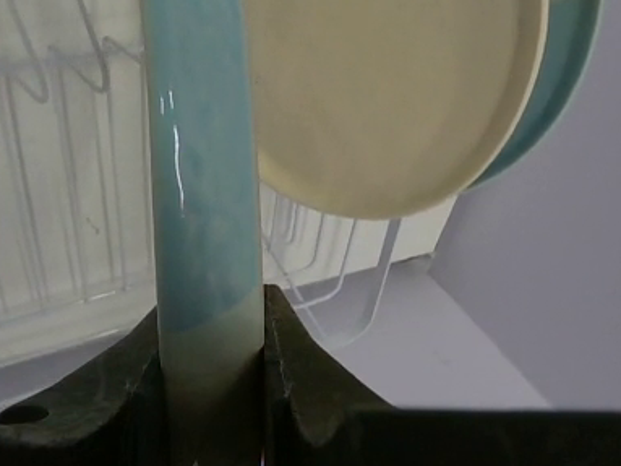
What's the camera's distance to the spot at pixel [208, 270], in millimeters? 93
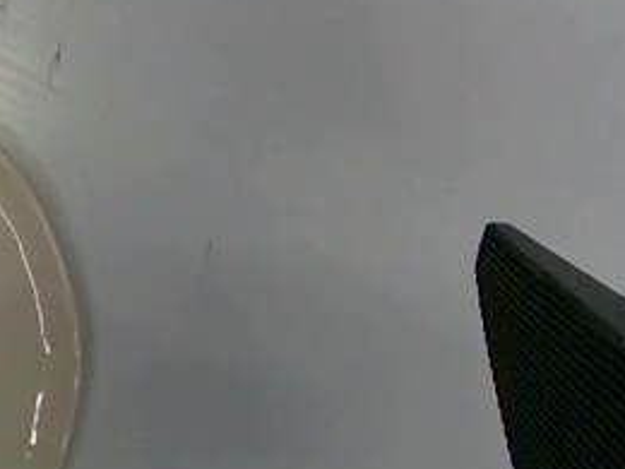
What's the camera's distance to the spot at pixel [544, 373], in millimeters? 122
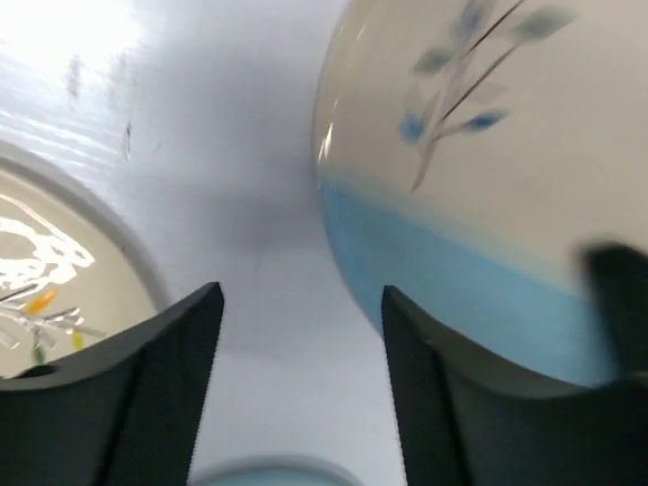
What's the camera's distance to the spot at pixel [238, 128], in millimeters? 211
